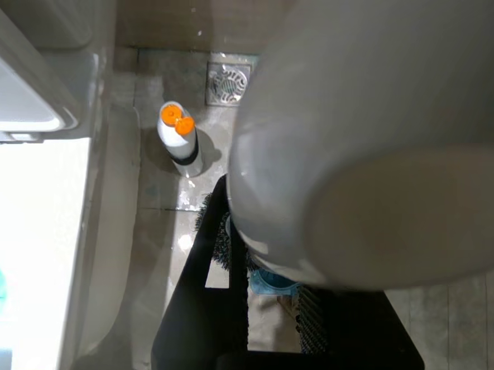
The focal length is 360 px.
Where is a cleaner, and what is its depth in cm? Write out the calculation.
Location: (176, 130)
Edge pixels: (163, 143), (196, 135)
Span in pixels = sqrt((196 - 163)**2 + (143 - 135)**2) = 34 px
Physical span ~ 5.2 cm
Distance = focal length * physical span / span in pixels = 360 * 5.2 / 34 = 55.1 cm
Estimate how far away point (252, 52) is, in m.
0.782
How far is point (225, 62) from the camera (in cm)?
81.9
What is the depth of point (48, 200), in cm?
36.1
